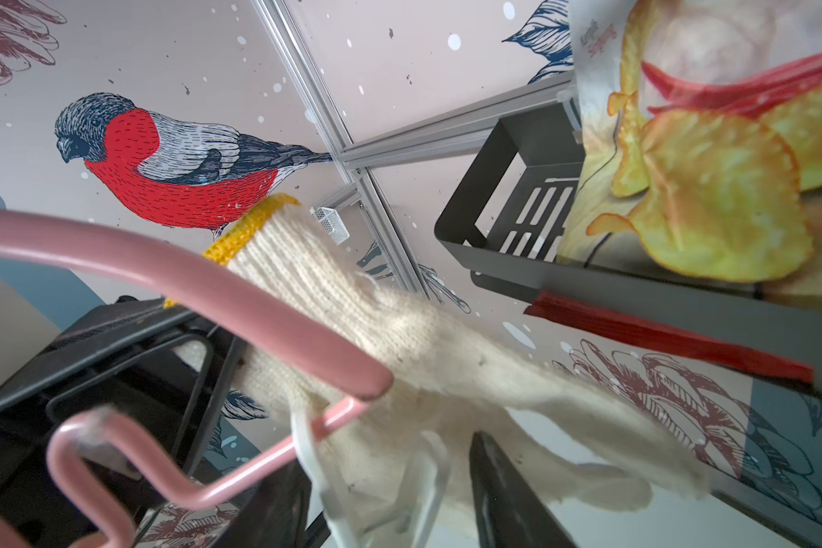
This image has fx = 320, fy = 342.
<question>Should the camera swing left or right to carry the yellow cuff at pixel <232, 242> away from the centre of the view?</question>
<answer>right</answer>
<question>If the arm picks up objects in order from the left of the image to the right, which does it grab first, the stained canvas glove at pixel <460, 377> or the yellow cuff at pixel <232, 242>?</question>
<answer>the yellow cuff</answer>
